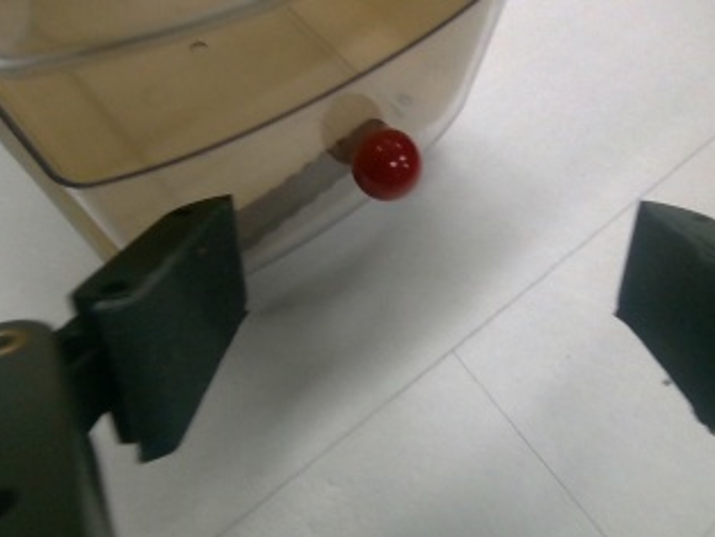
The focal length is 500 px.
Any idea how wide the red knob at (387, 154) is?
1.7cm.
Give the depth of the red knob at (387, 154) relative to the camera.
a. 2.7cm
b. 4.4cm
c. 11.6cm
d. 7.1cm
c
